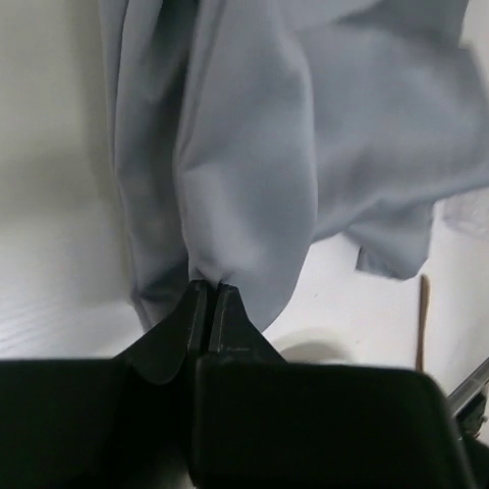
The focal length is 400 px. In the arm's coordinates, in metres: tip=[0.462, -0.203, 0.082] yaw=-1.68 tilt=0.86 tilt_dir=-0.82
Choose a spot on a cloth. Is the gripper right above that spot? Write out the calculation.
Cloth: pixel (279, 126)
Where the gripper would land: (157, 263)
Offset right in the picture ≈ 0.028 m
Offset up in the picture ≈ 0.059 m
Picture right, in the arm's axes = (cos(yaw), sin(yaw)) = (cos(-1.68), sin(-1.68)) = (-0.109, -0.994)
Picture up, in the arm's axes = (-sin(yaw), cos(yaw)) = (0.994, -0.109)
Move = offset right * picture right + offset up * picture up = 0.028 * (-0.109, -0.994) + 0.059 * (0.994, -0.109) = (0.056, -0.034) m
Goal = tip + move = (0.462, -0.203) + (0.056, -0.034) = (0.518, -0.237) m
Distance to move = sqrt(0.056^2 + (-0.034)^2) = 0.066 m
Lined up (within 0.02 m)? 0.066 >= 0.02, so no
